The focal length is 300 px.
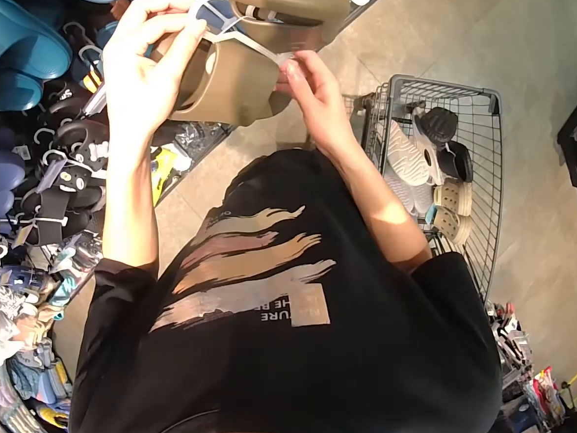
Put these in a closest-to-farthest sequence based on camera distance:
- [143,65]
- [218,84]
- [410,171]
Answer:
[143,65] → [218,84] → [410,171]

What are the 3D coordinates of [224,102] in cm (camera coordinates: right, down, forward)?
(-6.7, -12.2, 30.1)

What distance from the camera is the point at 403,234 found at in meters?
0.400

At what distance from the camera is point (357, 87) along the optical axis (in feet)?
4.538

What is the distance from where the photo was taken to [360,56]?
1319mm

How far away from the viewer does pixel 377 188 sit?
1.252 ft

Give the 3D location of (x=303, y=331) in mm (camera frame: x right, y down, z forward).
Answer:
(14, 97, 241)

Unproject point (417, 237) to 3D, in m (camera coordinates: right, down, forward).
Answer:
(0.188, 0.034, 0.410)

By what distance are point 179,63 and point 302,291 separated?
230 mm

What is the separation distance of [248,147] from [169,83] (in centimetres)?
134.5

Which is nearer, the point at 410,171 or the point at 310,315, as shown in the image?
the point at 310,315

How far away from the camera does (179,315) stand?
0.262m

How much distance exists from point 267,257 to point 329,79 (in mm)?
221

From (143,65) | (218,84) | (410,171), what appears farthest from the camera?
(410,171)

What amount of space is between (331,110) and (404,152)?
0.646m

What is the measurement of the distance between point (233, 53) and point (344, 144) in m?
0.167

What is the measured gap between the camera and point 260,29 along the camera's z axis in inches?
10.25

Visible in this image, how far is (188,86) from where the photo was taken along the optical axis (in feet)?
0.993

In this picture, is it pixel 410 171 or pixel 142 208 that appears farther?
pixel 410 171

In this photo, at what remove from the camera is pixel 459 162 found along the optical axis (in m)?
0.782

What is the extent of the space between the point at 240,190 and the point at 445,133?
2.132 feet

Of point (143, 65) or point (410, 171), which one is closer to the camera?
point (143, 65)

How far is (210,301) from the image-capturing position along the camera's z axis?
268 millimetres
